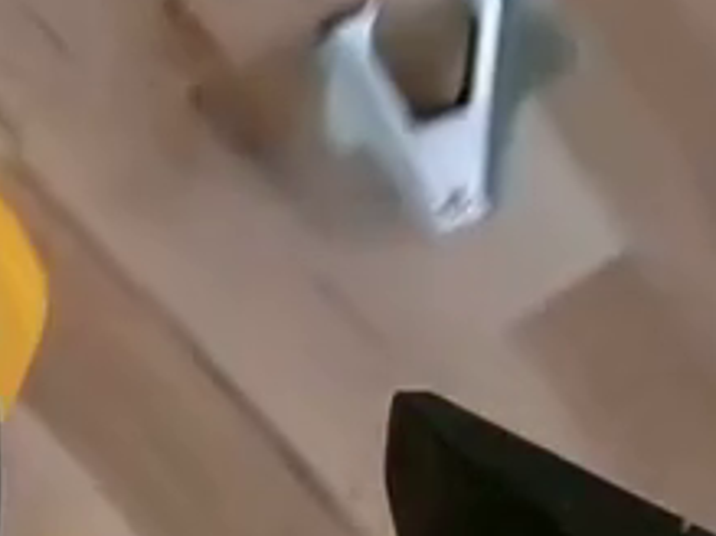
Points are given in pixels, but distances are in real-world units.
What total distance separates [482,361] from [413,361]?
0.015 metres

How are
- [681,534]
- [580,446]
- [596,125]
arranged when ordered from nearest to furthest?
[681,534], [596,125], [580,446]

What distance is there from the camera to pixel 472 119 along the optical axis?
0.219 meters

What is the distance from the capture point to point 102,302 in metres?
0.238

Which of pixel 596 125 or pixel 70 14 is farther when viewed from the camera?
pixel 596 125

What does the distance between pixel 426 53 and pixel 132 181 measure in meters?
0.068

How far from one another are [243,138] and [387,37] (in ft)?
0.121

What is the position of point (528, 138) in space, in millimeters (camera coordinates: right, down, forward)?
(35, -28, 240)

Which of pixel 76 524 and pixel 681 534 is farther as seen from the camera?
pixel 76 524

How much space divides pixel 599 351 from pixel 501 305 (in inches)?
0.99

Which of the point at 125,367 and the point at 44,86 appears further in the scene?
the point at 125,367

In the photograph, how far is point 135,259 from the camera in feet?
0.774

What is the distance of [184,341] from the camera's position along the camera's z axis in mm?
244

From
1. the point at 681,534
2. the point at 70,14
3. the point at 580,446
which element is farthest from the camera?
the point at 580,446

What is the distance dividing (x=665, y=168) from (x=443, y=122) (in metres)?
0.056

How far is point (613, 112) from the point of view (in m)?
0.241

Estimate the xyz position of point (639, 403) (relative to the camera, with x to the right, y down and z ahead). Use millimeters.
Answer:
(62, 31, 263)

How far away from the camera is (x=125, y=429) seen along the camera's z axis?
0.248 metres

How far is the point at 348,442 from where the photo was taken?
0.842ft

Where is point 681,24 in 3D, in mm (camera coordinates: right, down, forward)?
(64, -50, 237)

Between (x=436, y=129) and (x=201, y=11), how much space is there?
5.5 cm

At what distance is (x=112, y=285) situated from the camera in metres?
0.237

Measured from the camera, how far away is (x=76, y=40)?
21.9 centimetres
